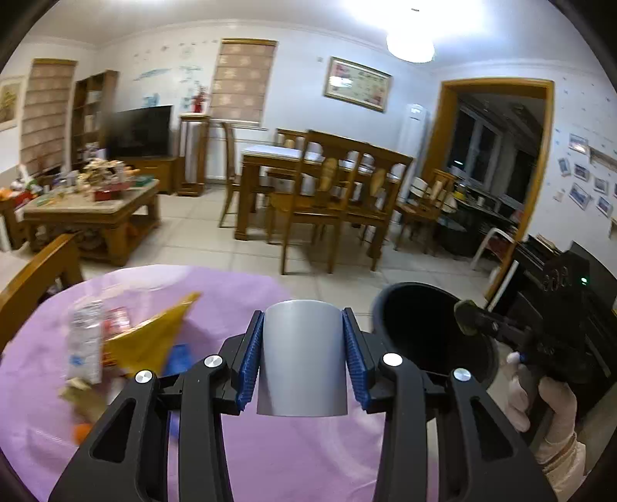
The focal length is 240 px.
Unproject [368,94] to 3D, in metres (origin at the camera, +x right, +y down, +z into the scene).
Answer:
(1.002, -2.619, 2.998)

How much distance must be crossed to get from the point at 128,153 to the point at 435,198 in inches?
171.01

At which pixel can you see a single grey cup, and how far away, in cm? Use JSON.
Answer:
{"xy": [303, 359], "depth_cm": 8.8}

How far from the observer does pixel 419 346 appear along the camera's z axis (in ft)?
1.56

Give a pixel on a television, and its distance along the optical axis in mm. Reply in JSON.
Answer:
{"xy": [139, 131], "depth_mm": 2449}

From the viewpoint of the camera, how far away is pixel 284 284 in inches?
67.40

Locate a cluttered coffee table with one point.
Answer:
(92,208)

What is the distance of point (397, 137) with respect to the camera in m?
3.38

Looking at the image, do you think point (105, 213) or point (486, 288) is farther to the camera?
point (486, 288)

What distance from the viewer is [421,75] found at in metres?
2.76

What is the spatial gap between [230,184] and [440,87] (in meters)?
3.89

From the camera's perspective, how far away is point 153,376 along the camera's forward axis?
0.06 metres

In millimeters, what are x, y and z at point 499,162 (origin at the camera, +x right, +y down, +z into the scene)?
(4091, -2060, 3451)

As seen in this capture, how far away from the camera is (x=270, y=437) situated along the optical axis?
18.8 centimetres

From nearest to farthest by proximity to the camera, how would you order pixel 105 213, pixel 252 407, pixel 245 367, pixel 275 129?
1. pixel 245 367
2. pixel 252 407
3. pixel 105 213
4. pixel 275 129

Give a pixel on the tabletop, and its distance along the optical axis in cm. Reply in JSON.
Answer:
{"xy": [269, 455], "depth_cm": 17.1}

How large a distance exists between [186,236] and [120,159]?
2153 mm

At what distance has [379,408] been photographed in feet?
0.21

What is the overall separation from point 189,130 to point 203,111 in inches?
13.38

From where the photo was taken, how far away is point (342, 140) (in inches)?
53.42

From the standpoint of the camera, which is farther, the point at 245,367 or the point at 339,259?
the point at 339,259
